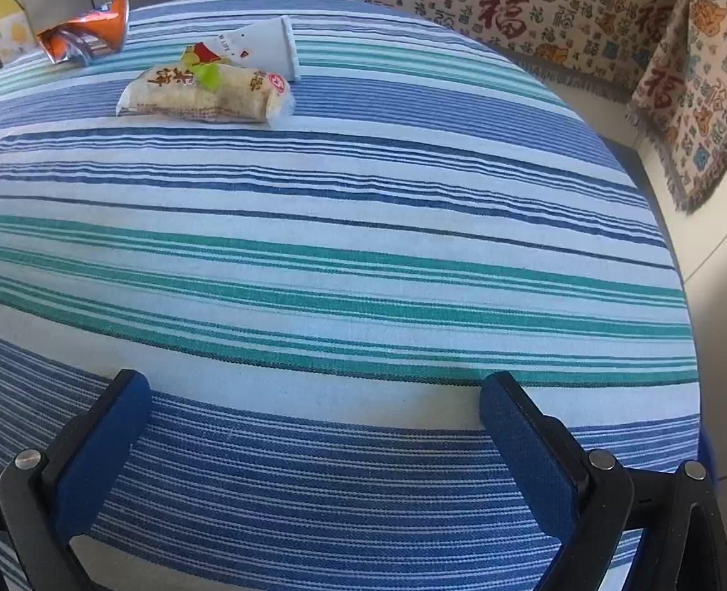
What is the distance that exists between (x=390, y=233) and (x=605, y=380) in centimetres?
9.8

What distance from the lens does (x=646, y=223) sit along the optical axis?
16.5 cm

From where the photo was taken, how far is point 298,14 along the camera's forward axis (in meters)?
0.268

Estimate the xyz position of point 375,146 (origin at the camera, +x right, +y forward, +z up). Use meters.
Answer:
(0.007, 0.168, 0.068)

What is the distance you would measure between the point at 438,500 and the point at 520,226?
0.110 meters

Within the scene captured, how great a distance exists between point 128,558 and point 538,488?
10.7 cm

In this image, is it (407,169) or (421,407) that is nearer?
(421,407)

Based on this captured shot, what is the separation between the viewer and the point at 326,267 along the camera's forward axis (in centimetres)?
13.1

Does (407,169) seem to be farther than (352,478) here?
Yes

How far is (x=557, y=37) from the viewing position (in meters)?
0.661

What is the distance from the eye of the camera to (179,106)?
0.158m

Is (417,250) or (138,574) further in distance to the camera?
(417,250)

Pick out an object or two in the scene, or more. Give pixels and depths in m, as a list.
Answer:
- table (318, 238): 0.137 m

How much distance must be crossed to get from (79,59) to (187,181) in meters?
0.216

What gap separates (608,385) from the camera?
117 mm

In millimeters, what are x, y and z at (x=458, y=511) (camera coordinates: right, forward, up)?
(28, 94, -60)

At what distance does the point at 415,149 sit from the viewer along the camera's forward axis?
170 millimetres

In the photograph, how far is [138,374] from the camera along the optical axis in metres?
0.094
